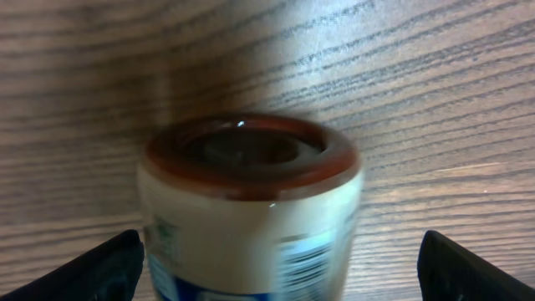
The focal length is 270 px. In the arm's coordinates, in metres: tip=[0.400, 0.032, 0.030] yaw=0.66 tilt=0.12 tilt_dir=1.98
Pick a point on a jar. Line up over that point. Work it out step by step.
Jar: at (226, 257)
Going straight down, the gripper lands at: (264, 196)
Offset right in the picture ≈ -0.011 m
Offset up in the picture ≈ 0.012 m (as if seen from straight overhead; perspective puts the point's pixel below the landing spot)
Picture right, in the arm's axes = (cos(yaw), sin(yaw)) = (cos(0.66), sin(0.66)) = (0.790, 0.613)
Picture up, in the arm's axes = (-sin(yaw), cos(yaw)) = (-0.613, 0.790)
Move = offset right × picture right + offset up × picture up = -0.011 × (0.790, 0.613) + 0.012 × (-0.613, 0.790) = (-0.016, 0.003) m
Goal = tip + move = (0.400, 0.032) + (-0.016, 0.003) = (0.384, 0.035) m
Length of the move = √((-0.016)² + 0.003²) = 0.016 m
Already lined up (within 0.02 m)? 0.016 < 0.02, so yes
